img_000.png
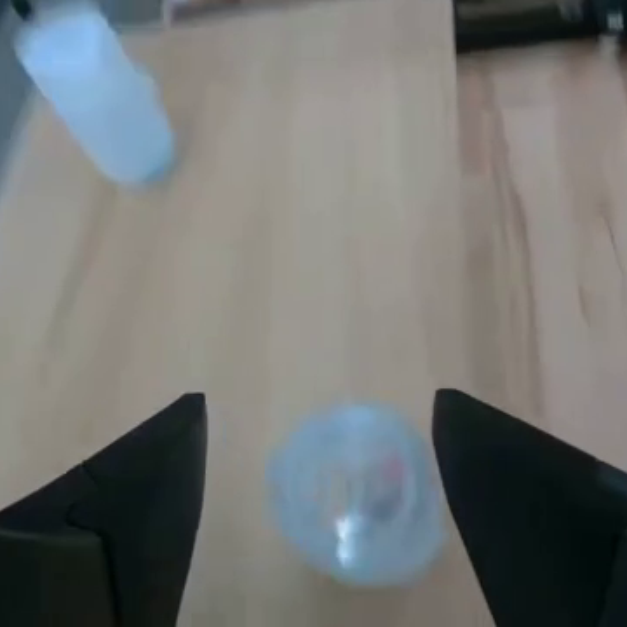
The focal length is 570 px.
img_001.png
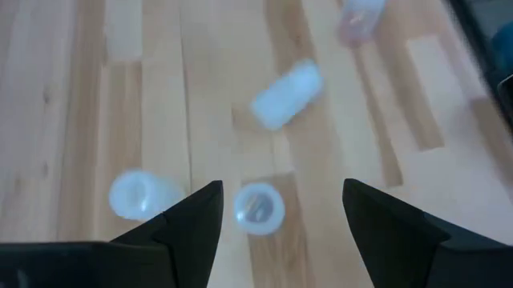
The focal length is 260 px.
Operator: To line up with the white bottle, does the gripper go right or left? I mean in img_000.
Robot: left
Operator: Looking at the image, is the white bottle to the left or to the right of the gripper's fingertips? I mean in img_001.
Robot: left
